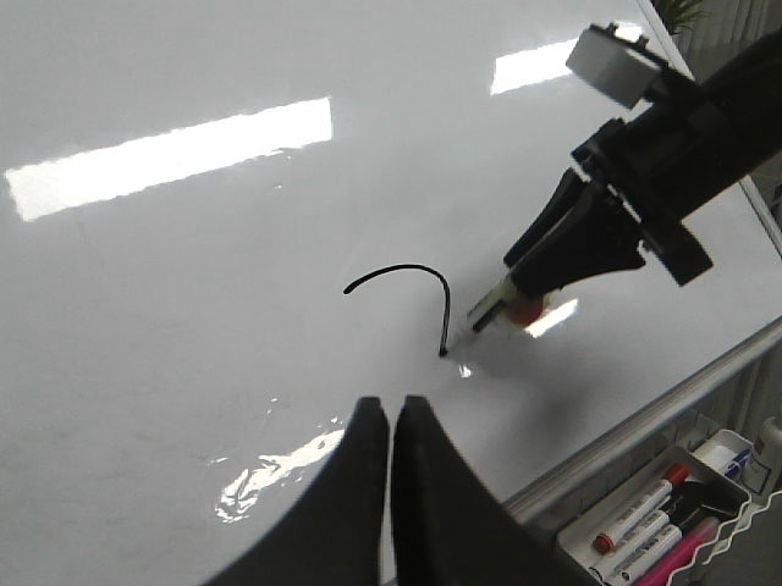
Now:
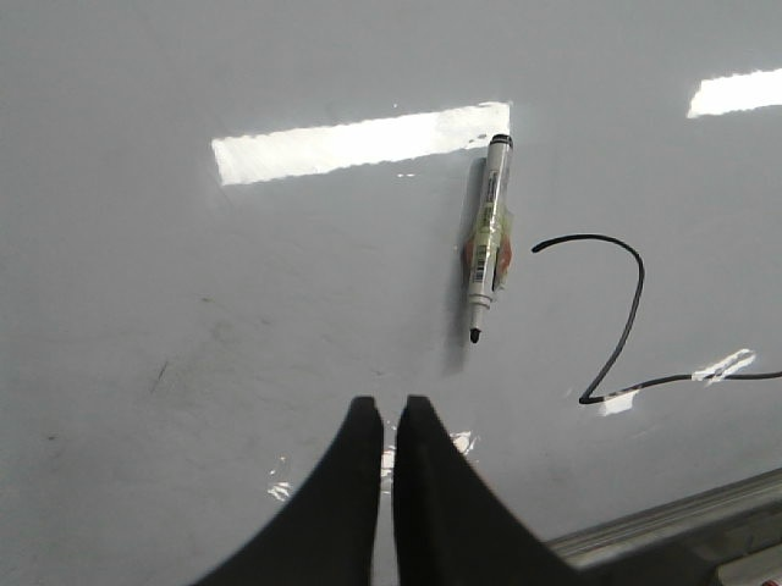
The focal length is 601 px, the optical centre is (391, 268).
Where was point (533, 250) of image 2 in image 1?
[345, 292]
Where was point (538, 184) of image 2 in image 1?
[339, 227]
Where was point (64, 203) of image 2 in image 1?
out of view
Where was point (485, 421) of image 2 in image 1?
hidden
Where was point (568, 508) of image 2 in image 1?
hidden
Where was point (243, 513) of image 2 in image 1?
out of view
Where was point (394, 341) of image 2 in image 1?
[214, 420]
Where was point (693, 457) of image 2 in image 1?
[514, 455]
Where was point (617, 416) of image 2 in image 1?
hidden
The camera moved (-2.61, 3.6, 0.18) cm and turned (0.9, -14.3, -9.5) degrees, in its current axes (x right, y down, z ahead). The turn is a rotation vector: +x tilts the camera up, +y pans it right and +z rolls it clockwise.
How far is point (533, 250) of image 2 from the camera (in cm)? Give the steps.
Same point in image 1: (345, 292)
Lens distortion: small
Corrected for the turn = (345, 292) rotated by (-0.9, 14.3, 9.5) degrees = (491, 306)
Disparity in y = 306 - 250 = 56 px
Pixels from centre = 306 - 268 = 38 px
Depth = (focal length · move down - pixels from centre · move ahead) / disparity = (601 · 3.6 - 38 · 0.18) / 56 = (2163.6 - 6.84) / 56 = 2156.76 / 56 = 38.5 cm
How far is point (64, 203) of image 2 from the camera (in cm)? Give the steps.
Same point in image 1: out of view, so can't triangulate
Depth by eye ≈ 31.4 cm
